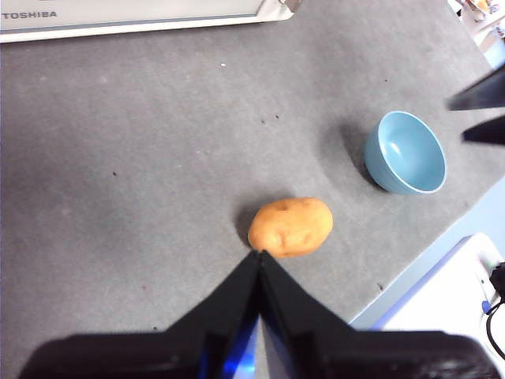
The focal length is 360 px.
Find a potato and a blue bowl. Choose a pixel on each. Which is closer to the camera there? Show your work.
Potato: pixel (288, 227), depth ≈ 34.9 cm
Blue bowl: pixel (404, 154), depth ≈ 52.6 cm
Compare the depths: 34.9 < 52.6
Answer: potato
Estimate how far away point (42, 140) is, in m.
0.33
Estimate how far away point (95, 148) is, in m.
0.34
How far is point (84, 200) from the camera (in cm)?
32.5
